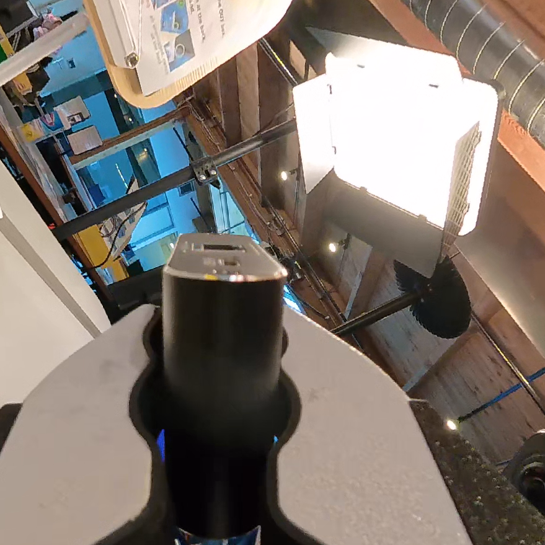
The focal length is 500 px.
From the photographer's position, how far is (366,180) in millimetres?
879

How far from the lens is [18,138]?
200.7 cm

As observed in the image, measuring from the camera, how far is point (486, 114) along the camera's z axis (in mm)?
657

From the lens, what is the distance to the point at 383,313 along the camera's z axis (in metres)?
1.902

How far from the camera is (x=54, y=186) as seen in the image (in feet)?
8.635

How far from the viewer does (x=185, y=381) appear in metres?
0.088

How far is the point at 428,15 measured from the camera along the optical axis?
2561 mm
